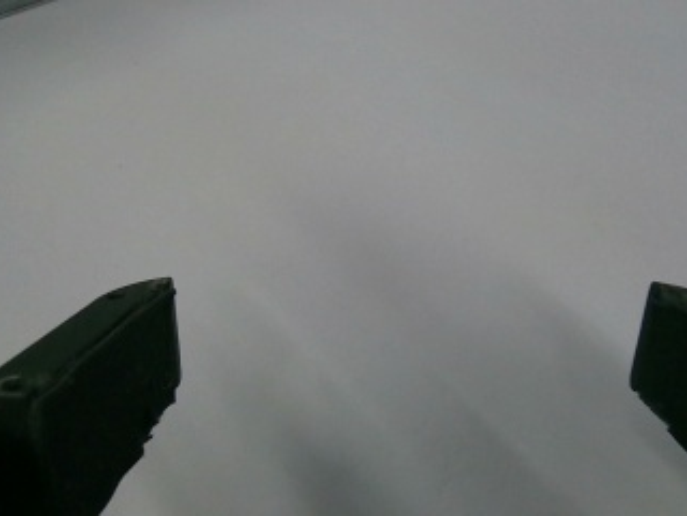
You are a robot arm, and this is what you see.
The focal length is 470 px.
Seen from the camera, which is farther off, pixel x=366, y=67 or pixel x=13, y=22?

pixel x=13, y=22

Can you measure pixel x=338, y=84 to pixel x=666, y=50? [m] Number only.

0.163

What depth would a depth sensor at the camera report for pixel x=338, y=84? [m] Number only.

0.216

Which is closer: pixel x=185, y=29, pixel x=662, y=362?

pixel x=662, y=362

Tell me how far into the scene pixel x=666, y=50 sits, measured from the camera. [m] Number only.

0.223

